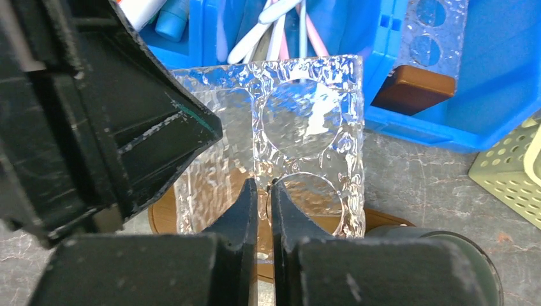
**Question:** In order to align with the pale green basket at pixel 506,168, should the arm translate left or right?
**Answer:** From what I can see, right.

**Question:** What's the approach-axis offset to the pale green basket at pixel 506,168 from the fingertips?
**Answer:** About 8.6 centimetres, forward only.

